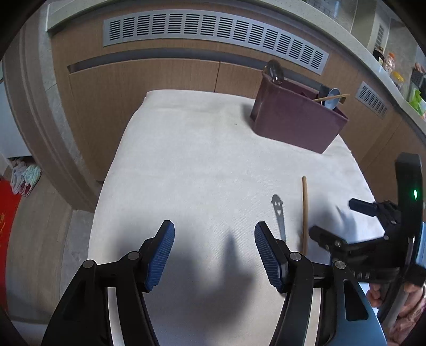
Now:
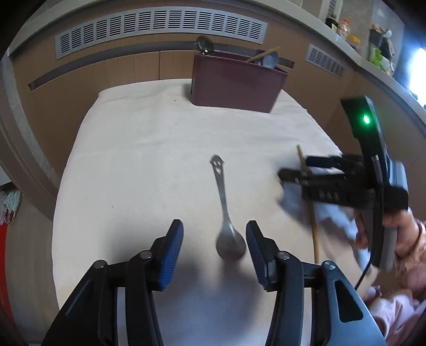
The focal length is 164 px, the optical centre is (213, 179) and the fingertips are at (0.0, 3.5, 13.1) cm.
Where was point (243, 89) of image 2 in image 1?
[306, 128]
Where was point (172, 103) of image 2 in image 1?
[233, 127]
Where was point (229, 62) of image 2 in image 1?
[302, 98]
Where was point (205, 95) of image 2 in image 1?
[269, 126]
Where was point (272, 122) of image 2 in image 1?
[324, 165]
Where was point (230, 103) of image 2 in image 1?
[290, 138]
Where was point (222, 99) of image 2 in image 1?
[284, 134]
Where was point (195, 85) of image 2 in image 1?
[260, 113]
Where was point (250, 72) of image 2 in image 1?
[317, 113]
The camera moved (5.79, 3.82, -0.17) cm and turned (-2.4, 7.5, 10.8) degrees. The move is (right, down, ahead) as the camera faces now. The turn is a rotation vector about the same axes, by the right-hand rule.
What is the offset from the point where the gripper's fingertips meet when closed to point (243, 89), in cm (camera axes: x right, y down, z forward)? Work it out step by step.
Same point in image 1: (306, 128)
Lens distortion: too large to triangulate
Estimated depth ≈ 27.5 cm
Right of the camera ≈ 5.7 cm
Down from the camera ≈ -17.2 cm
From the fingertips = (right, down, depth) − fingertips = (5.7, -17.2, 27.5) − (0.0, 3.5, 13.1) = (5.7, -20.7, 14.4) cm
Would closing now pinch that exact spot? no
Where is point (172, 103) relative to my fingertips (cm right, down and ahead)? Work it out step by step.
Same point in image 1: (233, 127)
Lens distortion: too large to triangulate
Estimated depth ≈ 29.0 cm
Right of the camera ≈ -8.0 cm
Down from the camera ≈ -15.0 cm
From the fingertips = (right, down, depth) − fingertips = (-8.0, -15.0, 29.0) − (0.0, 3.5, 13.1) = (-8.0, -18.5, 15.9) cm
Would closing now pinch that exact spot? no
